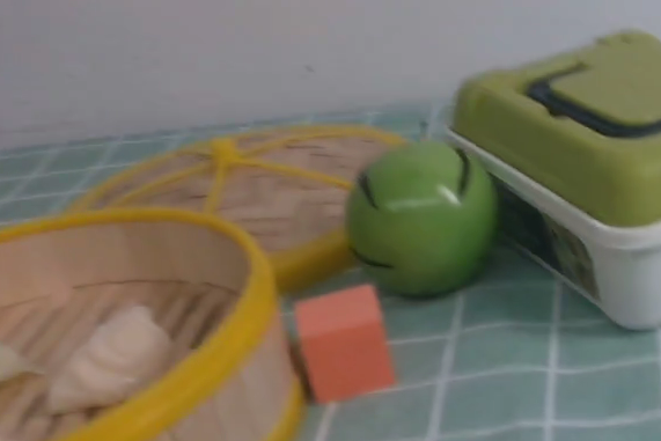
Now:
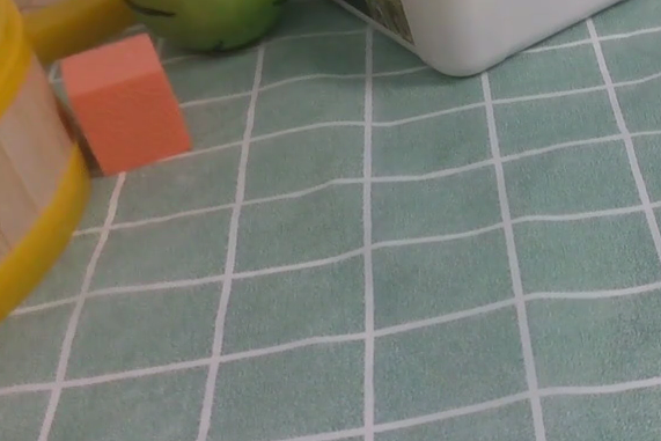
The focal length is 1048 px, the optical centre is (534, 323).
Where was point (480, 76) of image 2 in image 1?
[657, 332]
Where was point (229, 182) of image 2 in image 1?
[425, 417]
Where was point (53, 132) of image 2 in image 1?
[282, 366]
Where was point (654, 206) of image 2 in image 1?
out of view
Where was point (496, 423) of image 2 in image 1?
out of view
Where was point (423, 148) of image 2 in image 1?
[601, 397]
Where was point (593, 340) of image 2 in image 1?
out of view
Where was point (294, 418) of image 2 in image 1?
out of view
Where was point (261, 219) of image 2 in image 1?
out of view
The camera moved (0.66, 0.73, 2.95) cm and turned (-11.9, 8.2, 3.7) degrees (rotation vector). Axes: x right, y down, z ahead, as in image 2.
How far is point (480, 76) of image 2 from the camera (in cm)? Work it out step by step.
Match in image 1: (657, 332)
Lens distortion: small
With the camera's turn undone = (657, 332) rotated by (11.9, -8.2, -3.7) degrees = (500, 109)
Parallax in y = 109 − 76 = 33 px
Pixels from centre = 109 − 323 = -214 px
Depth = (focal length × move down − pixels from centre × move ahead) ÷ parallax = (1048 × 0.73 − (-214) × 2.95) ÷ 33 = (765.04 − (-631.3)) ÷ 33 = 1396.34 ÷ 33 = 42.3 cm
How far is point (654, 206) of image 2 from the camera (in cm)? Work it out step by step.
Match in image 1: out of view, so can't triangulate
Depth by eye ≈ 35.4 cm
